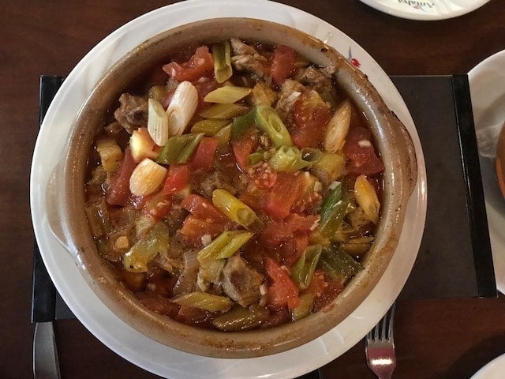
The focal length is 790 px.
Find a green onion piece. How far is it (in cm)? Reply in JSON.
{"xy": [203, 301], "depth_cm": 47.4}
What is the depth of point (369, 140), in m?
0.508
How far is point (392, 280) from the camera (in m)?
0.536
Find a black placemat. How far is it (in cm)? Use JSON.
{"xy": [448, 192], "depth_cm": 57.4}
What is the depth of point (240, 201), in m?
0.479
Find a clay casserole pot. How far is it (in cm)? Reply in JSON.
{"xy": [187, 334], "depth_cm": 46.1}
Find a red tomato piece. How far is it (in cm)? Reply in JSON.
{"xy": [121, 181], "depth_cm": 48.5}
